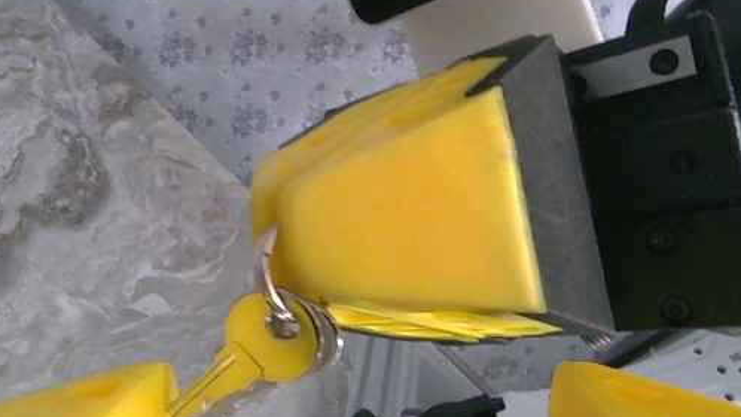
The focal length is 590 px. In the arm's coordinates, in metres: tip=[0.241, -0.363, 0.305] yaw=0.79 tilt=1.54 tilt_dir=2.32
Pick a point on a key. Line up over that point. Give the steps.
Key: at (253, 356)
Where the gripper would land: (363, 395)
Gap right in the image ≈ -0.019 m
Gap up in the image ≈ -0.003 m
Image right, in the arm's axes = (cos(yaw), sin(yaw)) = (cos(0.79), sin(0.79)) = (0.704, 0.710)
Image up, in the arm's axes = (-sin(yaw), cos(yaw)) = (-0.710, 0.704)
Move = gap right * image right + gap up * image up = -0.019 * (0.704, 0.710) + (-0.003) * (-0.710, 0.704) = (-0.011, -0.016) m
New position = tip + move = (0.241, -0.363) + (-0.011, -0.016) = (0.230, -0.379) m
Length of the move = sqrt((-0.011)^2 + (-0.016)^2) = 0.019 m
Already lined up (within 0.02 m)? 0.019 < 0.02, so yes
